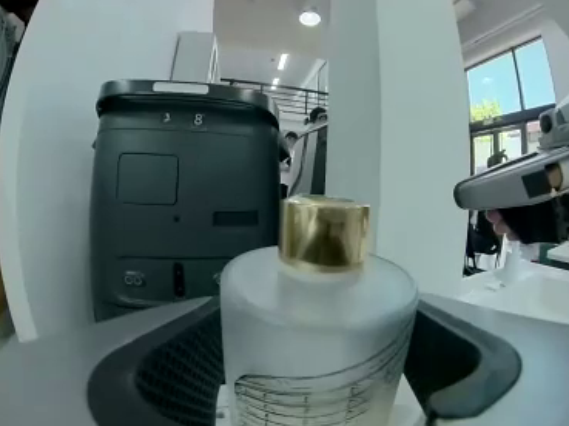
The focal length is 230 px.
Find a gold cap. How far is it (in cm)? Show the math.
Position in the image: (326, 233)
Edge pixels: (281, 229), (366, 237)
Span in the image = √((366 - 281)² + (237 - 229)²) = 85 px
True span ≈ 3.3 cm
Depth = focal length × true span / span in the image = 230 × 3.3 / 85 = 8.9 cm
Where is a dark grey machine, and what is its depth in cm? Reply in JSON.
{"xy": [175, 196], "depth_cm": 49.6}
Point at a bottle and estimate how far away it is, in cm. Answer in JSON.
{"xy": [318, 361], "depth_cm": 7.2}
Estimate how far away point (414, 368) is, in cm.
8.6
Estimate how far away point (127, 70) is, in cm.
77.7
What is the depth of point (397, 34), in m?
0.325
